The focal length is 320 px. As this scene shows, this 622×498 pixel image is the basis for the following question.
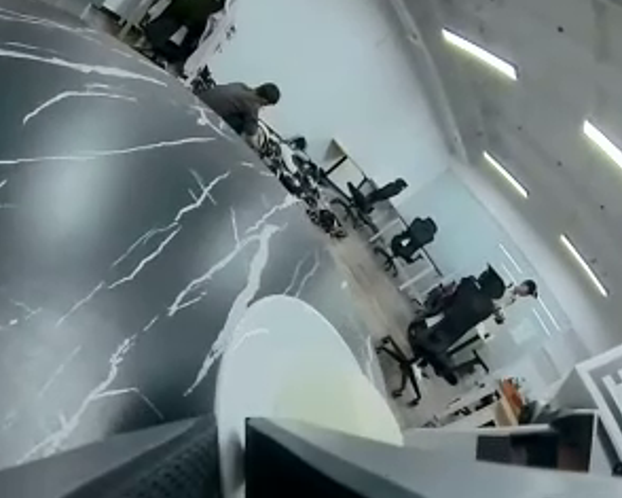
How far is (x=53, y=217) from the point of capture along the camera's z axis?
0.502ft

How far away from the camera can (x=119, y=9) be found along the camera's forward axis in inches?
109.55

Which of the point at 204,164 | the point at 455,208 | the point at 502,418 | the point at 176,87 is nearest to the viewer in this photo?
the point at 204,164

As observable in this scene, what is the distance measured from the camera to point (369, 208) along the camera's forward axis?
553.8 centimetres

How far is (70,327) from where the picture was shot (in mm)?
125

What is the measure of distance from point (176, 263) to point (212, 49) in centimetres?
274.2

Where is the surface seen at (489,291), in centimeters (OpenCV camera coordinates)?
(135.6, 30.3, 236.4)

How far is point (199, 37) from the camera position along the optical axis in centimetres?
217.4

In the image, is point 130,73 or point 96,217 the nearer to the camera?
point 96,217

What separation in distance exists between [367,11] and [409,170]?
3515 millimetres

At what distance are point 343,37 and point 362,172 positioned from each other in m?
2.420

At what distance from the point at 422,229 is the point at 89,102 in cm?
567.6

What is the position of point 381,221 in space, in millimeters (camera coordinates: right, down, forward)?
(1332, -516, 6120)

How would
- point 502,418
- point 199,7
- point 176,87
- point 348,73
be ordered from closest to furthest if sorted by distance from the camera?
point 176,87, point 502,418, point 199,7, point 348,73

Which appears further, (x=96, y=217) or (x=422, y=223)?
(x=422, y=223)

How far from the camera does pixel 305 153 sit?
5.516 metres

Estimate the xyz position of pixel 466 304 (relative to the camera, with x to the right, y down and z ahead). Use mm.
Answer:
(1210, 409, 2445)

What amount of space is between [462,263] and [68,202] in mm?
6285

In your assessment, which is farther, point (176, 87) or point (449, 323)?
point (449, 323)

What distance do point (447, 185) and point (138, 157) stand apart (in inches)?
268.63

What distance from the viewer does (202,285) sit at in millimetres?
235

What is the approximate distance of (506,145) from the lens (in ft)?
19.542

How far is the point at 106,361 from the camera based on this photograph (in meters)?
0.133
